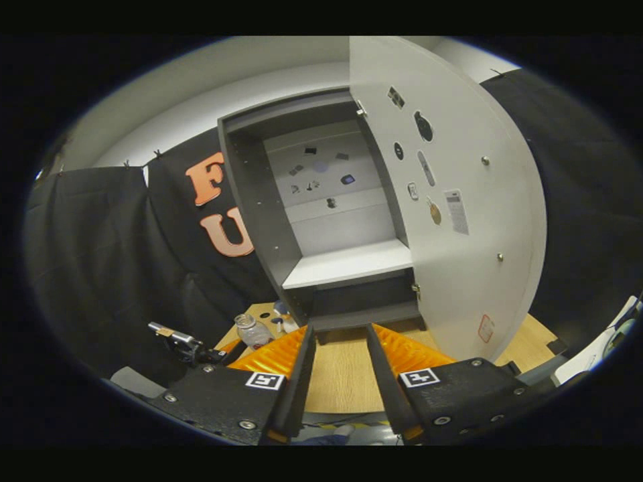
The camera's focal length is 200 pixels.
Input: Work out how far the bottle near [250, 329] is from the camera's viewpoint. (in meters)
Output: 0.428 meters
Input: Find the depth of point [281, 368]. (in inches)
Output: 3.2 inches
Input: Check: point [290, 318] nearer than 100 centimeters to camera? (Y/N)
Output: Y
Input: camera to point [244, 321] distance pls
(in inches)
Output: 17.2 inches
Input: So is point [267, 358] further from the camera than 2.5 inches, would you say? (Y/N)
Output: Y
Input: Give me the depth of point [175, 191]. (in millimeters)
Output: 733 millimeters
